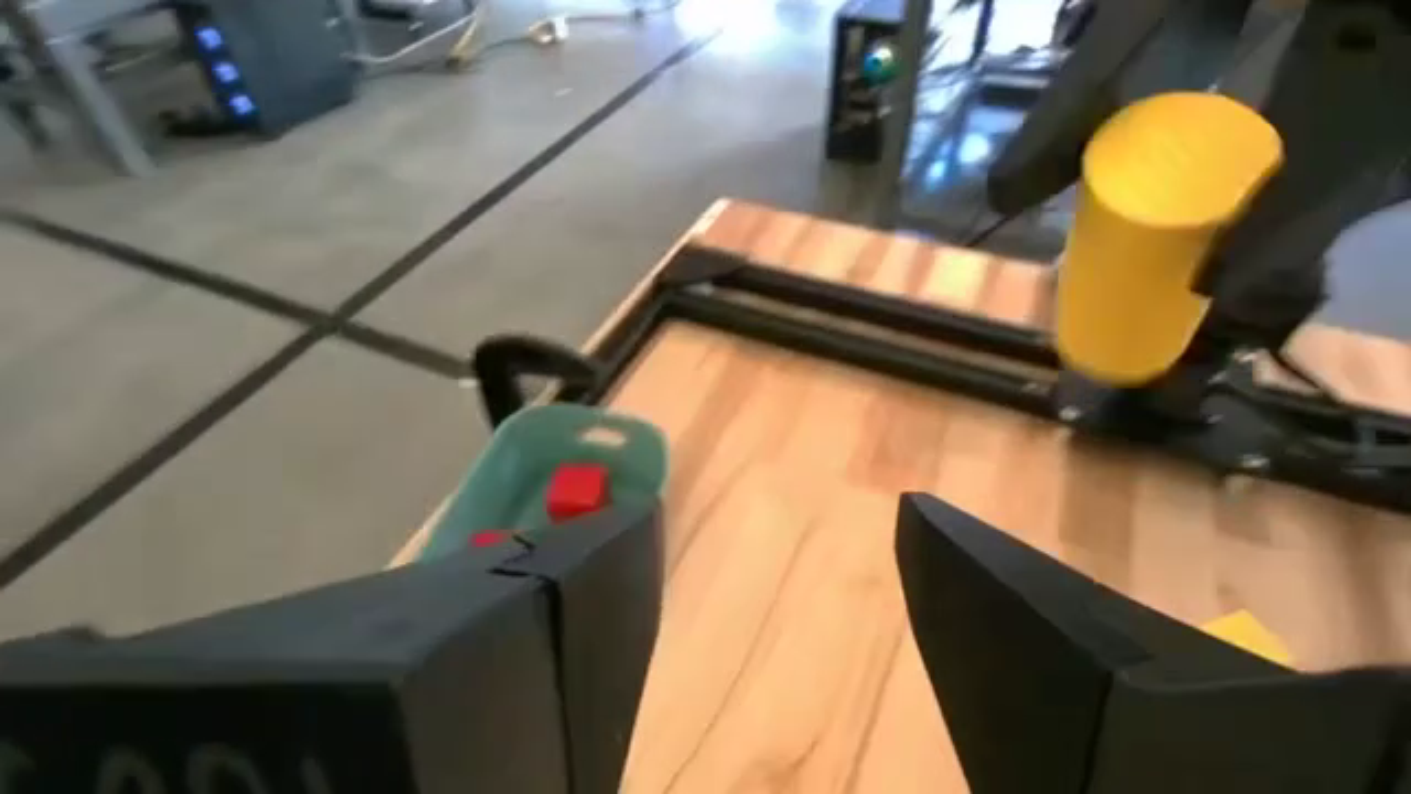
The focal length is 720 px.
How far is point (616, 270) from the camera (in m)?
2.126
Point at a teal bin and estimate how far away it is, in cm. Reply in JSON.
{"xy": [552, 437], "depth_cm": 44.2}
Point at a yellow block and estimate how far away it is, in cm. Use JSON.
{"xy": [1182, 155], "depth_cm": 11.6}
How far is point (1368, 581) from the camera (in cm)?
40.3
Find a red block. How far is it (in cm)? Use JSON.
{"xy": [580, 477], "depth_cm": 43.4}
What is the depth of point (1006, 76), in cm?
235.8
